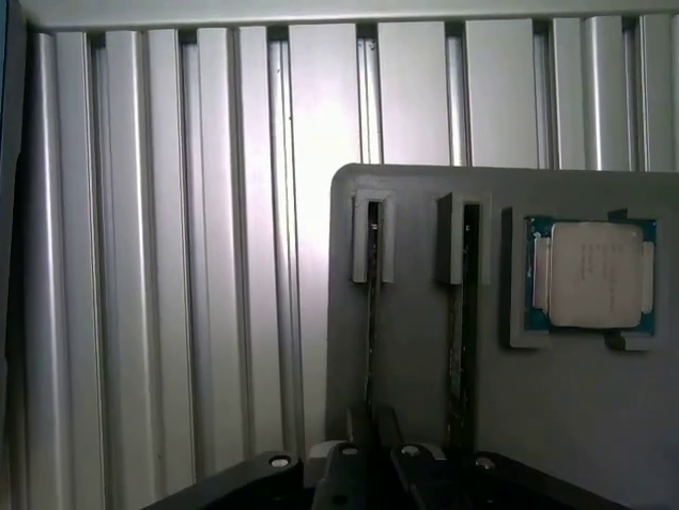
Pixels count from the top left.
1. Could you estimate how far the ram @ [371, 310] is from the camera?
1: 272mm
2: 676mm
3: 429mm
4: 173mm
4: 173mm
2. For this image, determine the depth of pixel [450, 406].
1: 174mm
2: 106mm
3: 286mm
1: 174mm
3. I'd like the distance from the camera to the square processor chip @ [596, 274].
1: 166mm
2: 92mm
1: 166mm
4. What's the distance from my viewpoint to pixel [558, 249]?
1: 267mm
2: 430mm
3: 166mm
3: 166mm
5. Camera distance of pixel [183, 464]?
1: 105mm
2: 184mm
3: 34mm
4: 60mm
2: 184mm
